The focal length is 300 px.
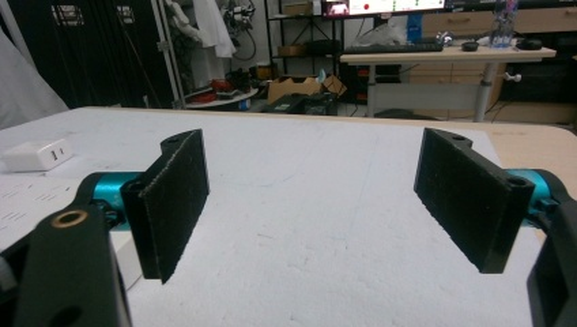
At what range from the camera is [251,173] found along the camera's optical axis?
314 millimetres

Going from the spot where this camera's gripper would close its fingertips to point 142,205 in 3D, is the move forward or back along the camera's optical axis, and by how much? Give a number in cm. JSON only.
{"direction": "back", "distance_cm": 4.2}

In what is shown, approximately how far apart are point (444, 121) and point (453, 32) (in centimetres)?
204.0

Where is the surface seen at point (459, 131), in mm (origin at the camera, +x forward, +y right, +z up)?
(377, 219, 40)

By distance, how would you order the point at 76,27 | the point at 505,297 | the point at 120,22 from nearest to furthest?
the point at 505,297, the point at 76,27, the point at 120,22

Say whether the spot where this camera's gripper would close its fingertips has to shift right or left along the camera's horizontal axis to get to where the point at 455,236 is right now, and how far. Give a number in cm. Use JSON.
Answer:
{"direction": "right", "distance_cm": 4.2}

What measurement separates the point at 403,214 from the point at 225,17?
315.4 centimetres

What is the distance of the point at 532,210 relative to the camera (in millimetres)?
77

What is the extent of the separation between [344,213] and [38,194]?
25.6cm

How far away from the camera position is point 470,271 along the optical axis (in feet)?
0.59

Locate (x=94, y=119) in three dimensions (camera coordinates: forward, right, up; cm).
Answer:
(56.8, -37.5, 8.4)

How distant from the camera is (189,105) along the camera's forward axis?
272.0 centimetres

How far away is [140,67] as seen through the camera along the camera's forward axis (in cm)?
207.4

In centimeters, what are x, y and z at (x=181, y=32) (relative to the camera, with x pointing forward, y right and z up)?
(251.4, -91.0, 111.7)

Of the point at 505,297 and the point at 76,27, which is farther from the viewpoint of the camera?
the point at 76,27

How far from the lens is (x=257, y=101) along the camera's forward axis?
3197 millimetres

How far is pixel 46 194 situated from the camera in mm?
245

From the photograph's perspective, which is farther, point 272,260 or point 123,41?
point 123,41

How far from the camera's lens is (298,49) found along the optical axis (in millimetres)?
3092

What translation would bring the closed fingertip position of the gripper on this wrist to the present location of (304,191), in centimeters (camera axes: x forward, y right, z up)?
(16.2, 0.6, -2.0)

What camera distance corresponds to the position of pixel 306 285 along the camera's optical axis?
0.587 ft

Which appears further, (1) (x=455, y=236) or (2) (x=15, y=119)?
(2) (x=15, y=119)

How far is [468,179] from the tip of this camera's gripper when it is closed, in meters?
0.05

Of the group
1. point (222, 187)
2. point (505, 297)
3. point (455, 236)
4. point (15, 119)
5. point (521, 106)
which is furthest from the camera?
point (521, 106)

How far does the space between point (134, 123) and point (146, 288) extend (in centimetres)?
40.9

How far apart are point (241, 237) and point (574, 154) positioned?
1.205ft

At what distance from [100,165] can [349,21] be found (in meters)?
3.01
